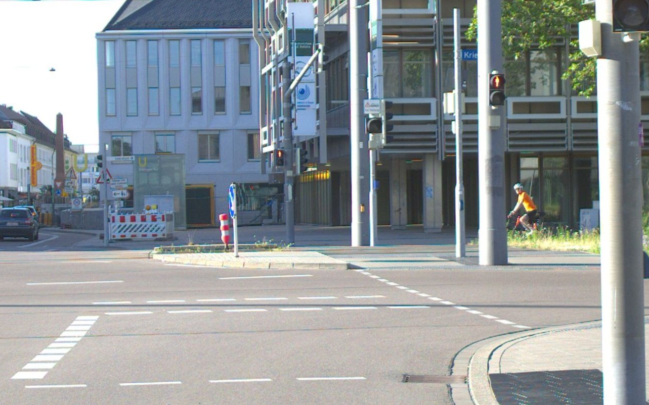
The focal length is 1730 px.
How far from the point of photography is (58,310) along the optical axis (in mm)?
21118

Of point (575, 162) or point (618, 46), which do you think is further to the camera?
point (575, 162)

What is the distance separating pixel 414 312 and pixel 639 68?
49.4 meters

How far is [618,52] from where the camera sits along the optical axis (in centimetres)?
6215

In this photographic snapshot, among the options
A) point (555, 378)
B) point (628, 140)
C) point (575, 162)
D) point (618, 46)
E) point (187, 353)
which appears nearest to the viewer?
point (555, 378)

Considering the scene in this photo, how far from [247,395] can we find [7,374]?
7.99 ft

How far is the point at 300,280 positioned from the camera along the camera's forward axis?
86.4 feet

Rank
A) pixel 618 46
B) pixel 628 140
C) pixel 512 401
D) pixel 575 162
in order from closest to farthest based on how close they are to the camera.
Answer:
pixel 512 401
pixel 618 46
pixel 628 140
pixel 575 162

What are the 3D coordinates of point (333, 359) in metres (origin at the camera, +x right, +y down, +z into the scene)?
(0.08, 1.35, 14.97)

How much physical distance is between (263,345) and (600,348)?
3.15m

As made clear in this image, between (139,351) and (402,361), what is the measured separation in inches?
101

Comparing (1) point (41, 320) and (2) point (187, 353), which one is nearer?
(2) point (187, 353)

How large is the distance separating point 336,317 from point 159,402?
7830mm

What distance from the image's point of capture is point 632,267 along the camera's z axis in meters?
28.6

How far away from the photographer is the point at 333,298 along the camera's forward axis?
22976 mm

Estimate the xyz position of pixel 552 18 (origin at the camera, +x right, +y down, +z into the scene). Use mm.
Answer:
(7682, -6149, 58613)

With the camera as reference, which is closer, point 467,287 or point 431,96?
point 467,287

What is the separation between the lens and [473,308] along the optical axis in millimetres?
21387

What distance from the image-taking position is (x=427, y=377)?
1377cm

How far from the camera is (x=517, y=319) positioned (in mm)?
19686

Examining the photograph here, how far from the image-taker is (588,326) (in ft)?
62.3

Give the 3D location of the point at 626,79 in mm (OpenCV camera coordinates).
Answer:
(11914, -4812, 68636)

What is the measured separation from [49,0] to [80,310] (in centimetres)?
1704
